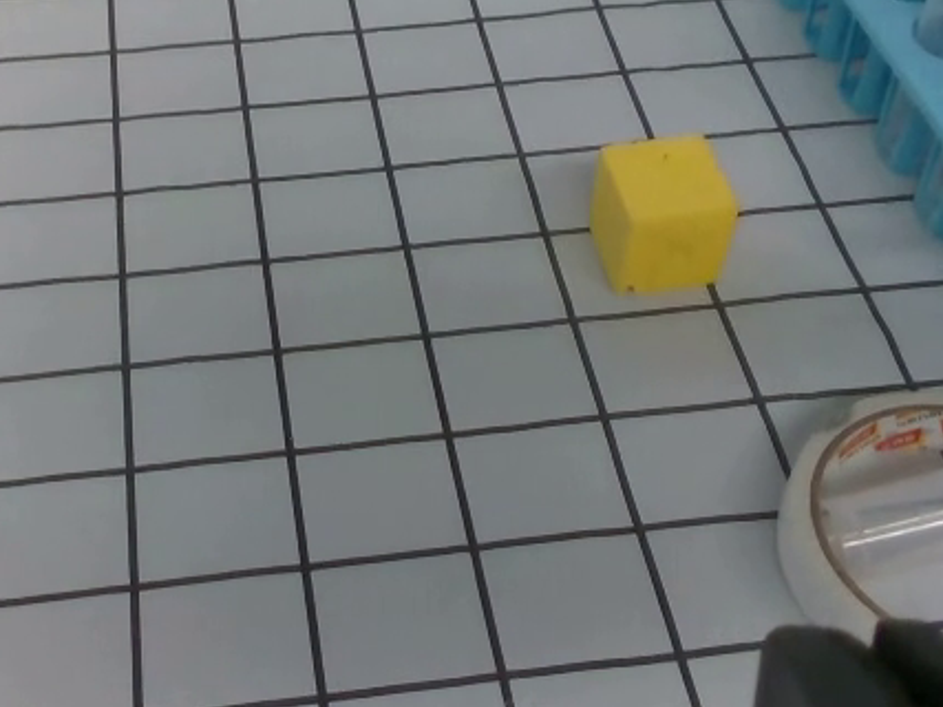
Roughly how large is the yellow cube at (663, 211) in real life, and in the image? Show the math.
True size: about 5.2 cm
Endpoints: (655, 140), (672, 289)
Size in the image = sqrt((672 - 655)^2 + (289 - 140)^2) = 150 px
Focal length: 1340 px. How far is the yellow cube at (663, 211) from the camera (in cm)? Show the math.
Depth = focal length * true size / size in the image = 1340 * 5.2 / 150 = 46.5 cm
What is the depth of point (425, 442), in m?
0.434
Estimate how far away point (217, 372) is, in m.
0.455
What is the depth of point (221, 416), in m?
0.442
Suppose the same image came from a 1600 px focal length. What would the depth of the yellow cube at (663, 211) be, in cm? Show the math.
Depth = focal length * true size / size in the image = 1600 * 5.2 / 150 = 55.5 cm
